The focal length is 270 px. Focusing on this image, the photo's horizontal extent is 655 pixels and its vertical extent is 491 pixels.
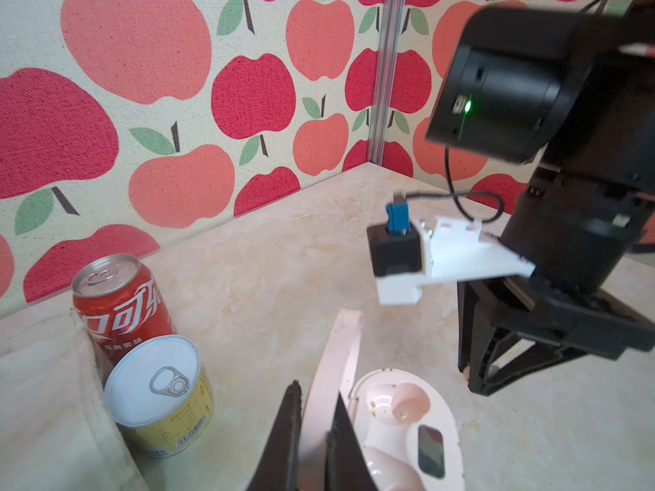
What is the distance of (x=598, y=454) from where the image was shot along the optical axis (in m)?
0.261

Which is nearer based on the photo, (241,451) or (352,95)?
(241,451)

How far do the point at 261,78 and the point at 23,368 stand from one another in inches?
20.01

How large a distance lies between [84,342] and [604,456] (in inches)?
19.32

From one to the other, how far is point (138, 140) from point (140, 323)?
293 mm

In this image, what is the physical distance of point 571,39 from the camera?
0.112 meters

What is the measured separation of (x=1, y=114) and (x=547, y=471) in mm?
655

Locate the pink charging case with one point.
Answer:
(440, 408)

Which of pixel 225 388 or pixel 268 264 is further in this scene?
pixel 268 264

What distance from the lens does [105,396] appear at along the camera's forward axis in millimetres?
210

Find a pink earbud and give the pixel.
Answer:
[386, 465]

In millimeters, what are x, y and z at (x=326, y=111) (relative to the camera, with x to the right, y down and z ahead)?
(-5, -300, 651)

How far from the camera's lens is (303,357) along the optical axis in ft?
1.035

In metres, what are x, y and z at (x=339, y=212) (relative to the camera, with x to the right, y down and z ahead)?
(0.024, -0.064, 0.565)

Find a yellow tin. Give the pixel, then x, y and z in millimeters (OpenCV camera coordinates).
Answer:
(160, 395), at (-135, 114, 217)

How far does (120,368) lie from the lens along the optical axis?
228mm

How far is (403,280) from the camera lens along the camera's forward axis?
0.166m

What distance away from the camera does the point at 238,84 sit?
48.2 centimetres

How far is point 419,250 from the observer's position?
165 mm

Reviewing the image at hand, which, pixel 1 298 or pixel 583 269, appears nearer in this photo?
pixel 583 269
